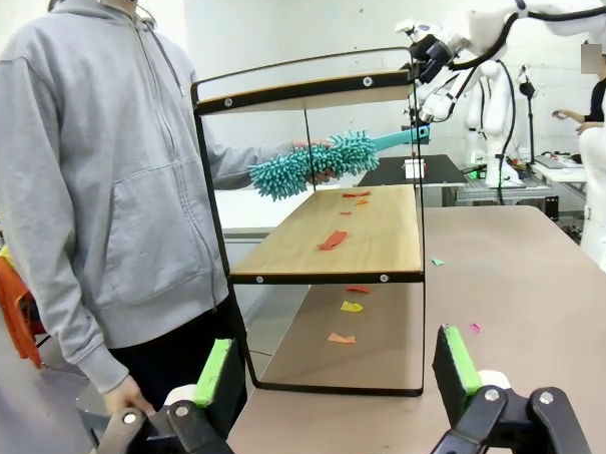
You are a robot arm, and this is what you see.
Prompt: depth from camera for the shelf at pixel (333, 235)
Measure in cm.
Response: About 44.8 cm.

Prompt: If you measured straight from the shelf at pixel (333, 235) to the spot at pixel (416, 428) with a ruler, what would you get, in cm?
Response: 24.8 cm or so.

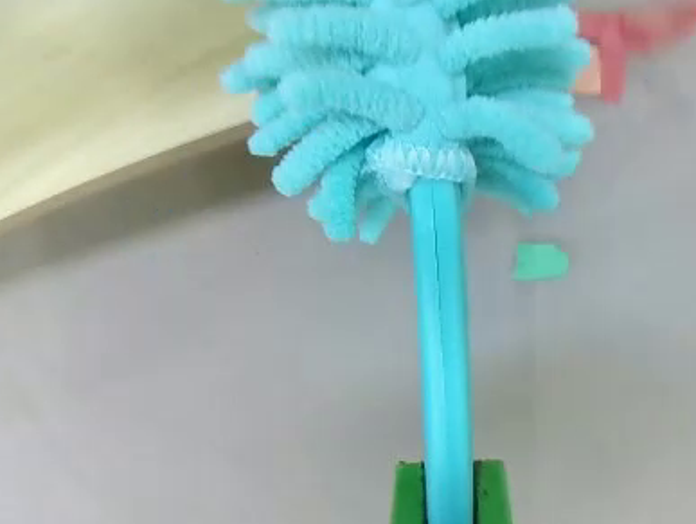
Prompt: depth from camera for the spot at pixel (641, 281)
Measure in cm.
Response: About 32.1 cm.

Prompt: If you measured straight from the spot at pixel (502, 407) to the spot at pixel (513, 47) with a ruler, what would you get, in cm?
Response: 25.5 cm or so.

